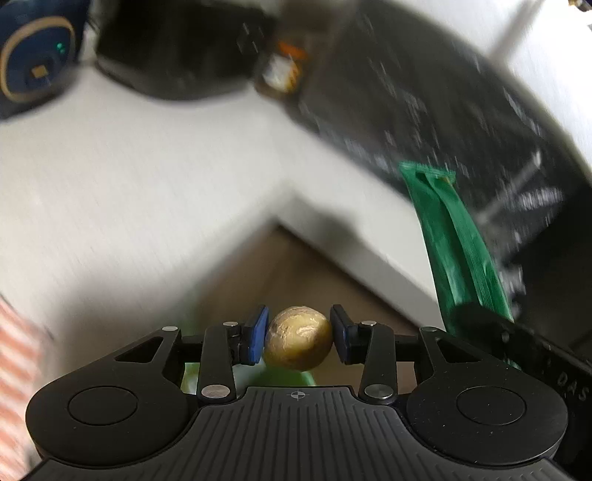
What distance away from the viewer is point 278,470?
0.120 feet

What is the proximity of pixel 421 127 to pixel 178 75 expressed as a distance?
0.355 m

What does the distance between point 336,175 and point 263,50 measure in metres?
0.253

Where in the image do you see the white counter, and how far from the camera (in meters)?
[121,178], 0.226 meters

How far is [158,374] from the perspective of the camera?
62mm

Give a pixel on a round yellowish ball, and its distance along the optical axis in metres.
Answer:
(298, 342), 0.116 metres

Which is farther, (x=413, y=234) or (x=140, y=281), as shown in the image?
(x=413, y=234)

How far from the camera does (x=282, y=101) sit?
19.48 inches

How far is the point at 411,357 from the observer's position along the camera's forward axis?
89 mm

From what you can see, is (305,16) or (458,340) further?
(305,16)

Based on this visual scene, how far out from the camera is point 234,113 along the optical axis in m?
0.410

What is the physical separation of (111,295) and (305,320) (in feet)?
0.445

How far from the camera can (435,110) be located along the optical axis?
327 millimetres

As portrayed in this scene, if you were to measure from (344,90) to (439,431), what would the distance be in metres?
0.435

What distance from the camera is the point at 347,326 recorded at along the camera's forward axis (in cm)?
11.0

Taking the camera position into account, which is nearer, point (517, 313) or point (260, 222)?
point (260, 222)

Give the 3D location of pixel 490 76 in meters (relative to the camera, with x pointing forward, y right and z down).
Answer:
(0.248, 0.255, -0.219)

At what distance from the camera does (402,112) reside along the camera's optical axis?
0.355 m

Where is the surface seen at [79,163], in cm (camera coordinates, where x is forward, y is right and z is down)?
(21.2, -22.4, -8.2)
